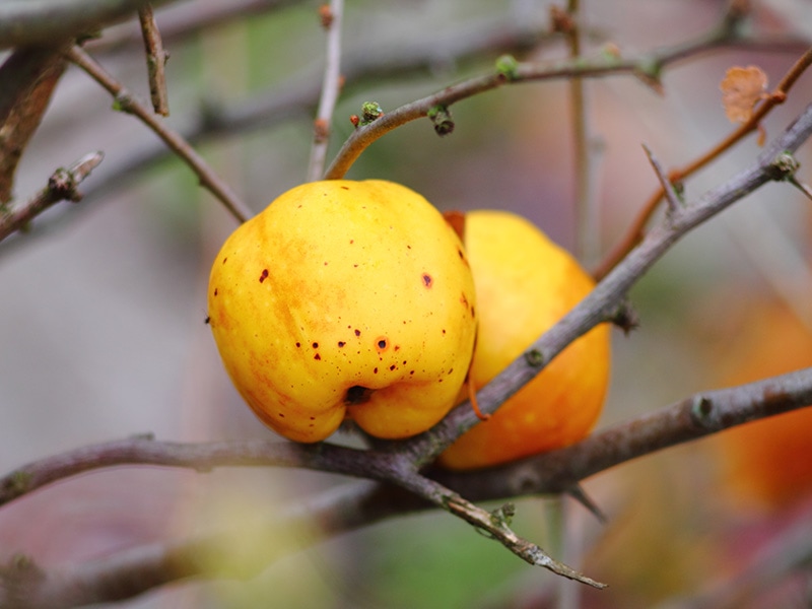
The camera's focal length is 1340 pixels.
**Question:** is the yellow quince fruit seen at (344, 310) thinner than 0.02 m across
True or false?
**Answer:** false

**Question:** How long is it, the thorn on branch seen at (665, 184)?
**Answer:** about 0.012 m

**Question:** At what distance from the camera does the dried orange leaf appear?
**Answer:** about 0.220 m

**Question:** What's the depth of the thorn on branch seen at (665, 184) in this frame?
**Answer:** about 0.218 m

